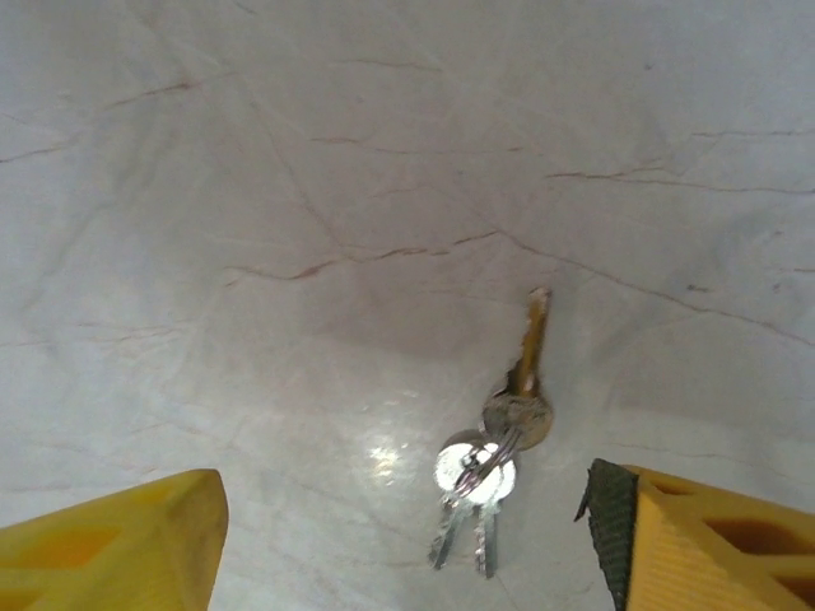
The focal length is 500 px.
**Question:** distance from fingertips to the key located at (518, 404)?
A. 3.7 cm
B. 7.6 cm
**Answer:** A

